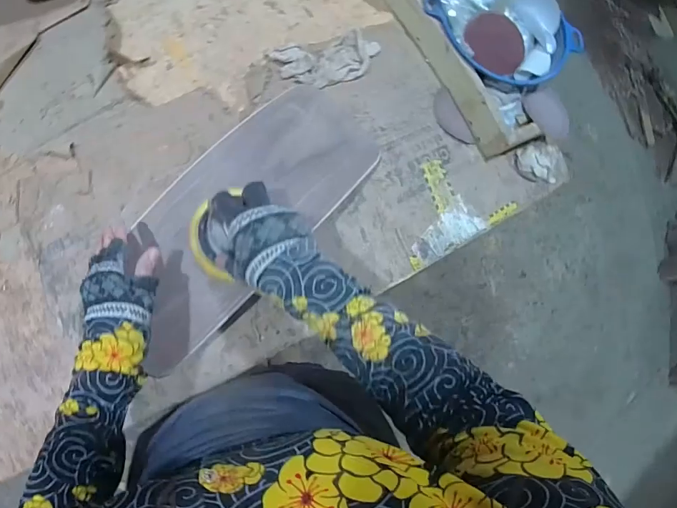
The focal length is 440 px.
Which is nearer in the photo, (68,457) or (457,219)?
(68,457)

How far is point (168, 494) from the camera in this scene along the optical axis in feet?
0.852

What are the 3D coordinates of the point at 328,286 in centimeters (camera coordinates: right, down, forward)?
(-1.0, 3.1, 43.2)

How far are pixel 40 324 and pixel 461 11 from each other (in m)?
0.893

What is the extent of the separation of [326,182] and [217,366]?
0.306 metres

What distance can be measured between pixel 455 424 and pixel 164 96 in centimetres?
61.6

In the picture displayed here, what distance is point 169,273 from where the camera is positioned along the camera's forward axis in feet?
1.786

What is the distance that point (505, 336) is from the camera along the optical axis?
167.4 cm

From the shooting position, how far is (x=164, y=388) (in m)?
0.577

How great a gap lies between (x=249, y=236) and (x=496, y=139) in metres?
0.511

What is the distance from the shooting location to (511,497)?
0.215m

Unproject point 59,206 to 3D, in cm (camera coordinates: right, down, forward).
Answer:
(-40.8, -8.0, 56.0)

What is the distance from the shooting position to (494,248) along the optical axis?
170.1cm

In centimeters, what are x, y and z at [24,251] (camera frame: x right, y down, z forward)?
(-46.6, -1.5, 54.1)

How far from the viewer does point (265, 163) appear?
1.931ft

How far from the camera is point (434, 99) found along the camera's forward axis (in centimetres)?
77.5

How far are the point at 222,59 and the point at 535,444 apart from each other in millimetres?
686

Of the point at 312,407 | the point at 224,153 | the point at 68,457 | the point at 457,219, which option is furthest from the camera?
the point at 457,219

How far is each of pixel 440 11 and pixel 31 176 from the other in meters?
0.752

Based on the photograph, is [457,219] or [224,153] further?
[457,219]

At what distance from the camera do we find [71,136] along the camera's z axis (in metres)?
0.575

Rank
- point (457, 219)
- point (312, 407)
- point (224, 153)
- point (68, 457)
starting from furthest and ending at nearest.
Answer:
point (457, 219)
point (224, 153)
point (312, 407)
point (68, 457)

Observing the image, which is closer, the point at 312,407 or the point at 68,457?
the point at 68,457
